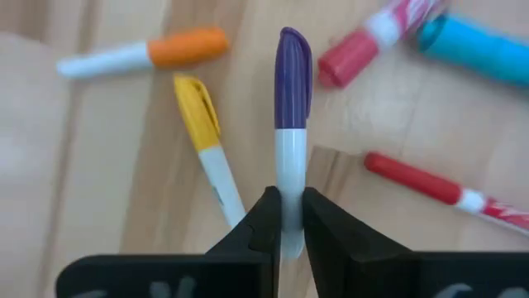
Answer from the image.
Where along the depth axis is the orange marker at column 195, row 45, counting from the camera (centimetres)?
12.6 cm
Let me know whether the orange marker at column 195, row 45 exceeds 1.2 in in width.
no
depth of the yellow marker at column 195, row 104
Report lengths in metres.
0.126 m
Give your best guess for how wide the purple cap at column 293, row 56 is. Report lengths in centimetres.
1.4 cm
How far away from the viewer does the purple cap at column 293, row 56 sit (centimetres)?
9.8 cm
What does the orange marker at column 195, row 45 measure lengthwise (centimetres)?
8.4 cm
